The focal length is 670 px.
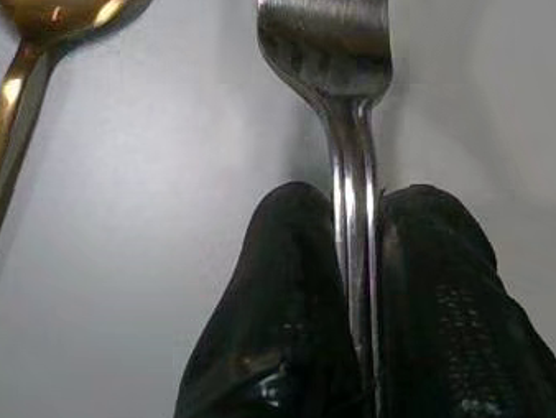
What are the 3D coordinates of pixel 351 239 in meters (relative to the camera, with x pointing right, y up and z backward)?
(0.011, -0.004, -0.098)

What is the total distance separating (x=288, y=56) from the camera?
109 mm

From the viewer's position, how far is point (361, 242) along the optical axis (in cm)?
9.6

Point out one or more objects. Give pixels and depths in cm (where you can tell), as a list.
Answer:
- silver fork (336,40): 11.1 cm
- gold spoon (9,97)

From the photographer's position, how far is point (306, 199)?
0.089m

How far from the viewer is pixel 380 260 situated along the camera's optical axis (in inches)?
3.37

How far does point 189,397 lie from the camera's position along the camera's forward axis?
6.9 cm

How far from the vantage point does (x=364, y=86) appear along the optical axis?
0.352 feet

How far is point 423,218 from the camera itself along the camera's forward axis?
0.082 m

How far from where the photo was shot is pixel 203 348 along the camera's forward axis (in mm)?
72
